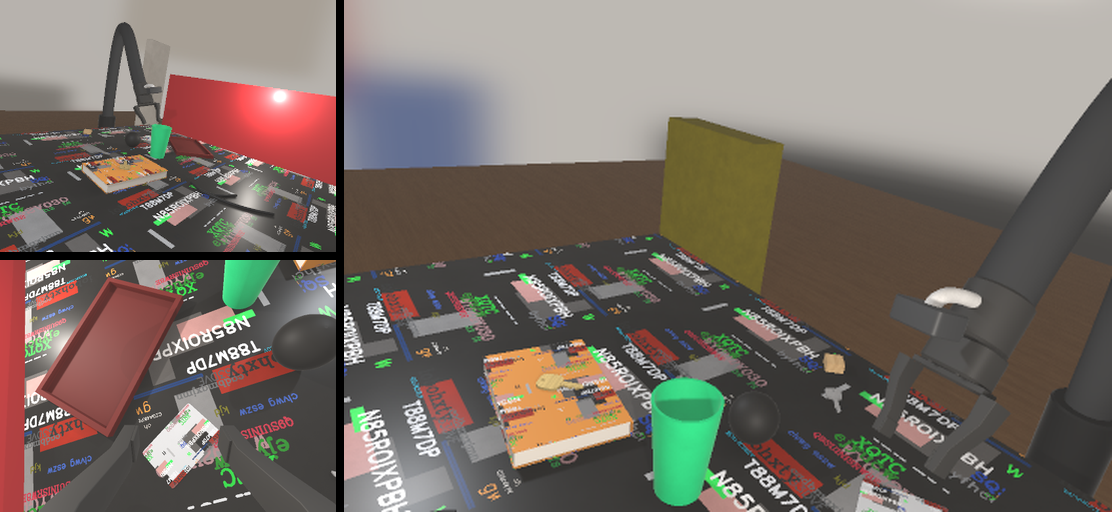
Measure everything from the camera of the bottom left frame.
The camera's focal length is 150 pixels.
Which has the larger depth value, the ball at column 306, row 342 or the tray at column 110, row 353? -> tray
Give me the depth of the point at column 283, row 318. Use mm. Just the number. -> 198
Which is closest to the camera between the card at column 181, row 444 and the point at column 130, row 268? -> card at column 181, row 444
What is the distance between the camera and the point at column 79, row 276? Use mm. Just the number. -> 294
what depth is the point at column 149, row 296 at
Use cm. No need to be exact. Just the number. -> 25
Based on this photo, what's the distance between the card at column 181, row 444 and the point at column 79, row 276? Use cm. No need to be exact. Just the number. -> 36
